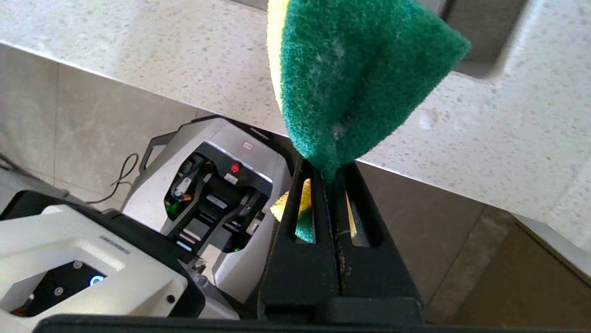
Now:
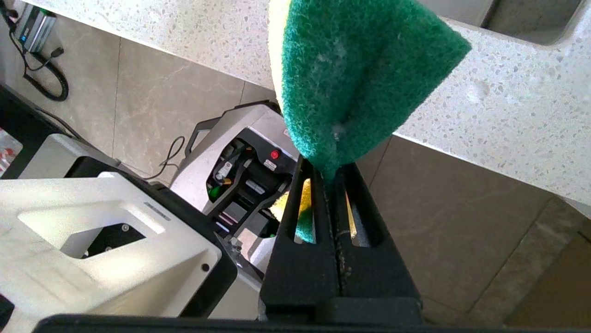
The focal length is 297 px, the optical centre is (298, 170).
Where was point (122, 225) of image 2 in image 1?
[73, 263]
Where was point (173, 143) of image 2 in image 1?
[125, 160]
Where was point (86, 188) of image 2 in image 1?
[30, 229]
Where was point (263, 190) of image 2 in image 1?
[225, 204]
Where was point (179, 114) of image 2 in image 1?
[131, 127]
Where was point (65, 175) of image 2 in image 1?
[3, 212]
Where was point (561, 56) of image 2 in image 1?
[494, 88]
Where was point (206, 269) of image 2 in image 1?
[171, 300]
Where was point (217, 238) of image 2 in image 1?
[182, 266]
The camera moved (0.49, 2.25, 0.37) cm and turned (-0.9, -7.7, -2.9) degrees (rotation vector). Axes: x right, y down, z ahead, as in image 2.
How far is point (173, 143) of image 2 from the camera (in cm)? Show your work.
Match in image 1: (125, 160)
Lens distortion: small
Corrected for the turn = (125, 160) rotated by (0.9, 7.7, 2.9) degrees = (175, 149)
Parallax in y = 149 − 143 = 6 px, too small to triangulate
Depth ≈ 151.5 cm
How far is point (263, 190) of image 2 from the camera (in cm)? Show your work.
Match in image 1: (225, 204)
Lens distortion: small
Corrected for the turn = (225, 204) rotated by (0.9, 7.7, 2.9) degrees = (265, 196)
Parallax in y = 196 − 190 = 6 px, too small to triangulate
Depth ≈ 113.2 cm
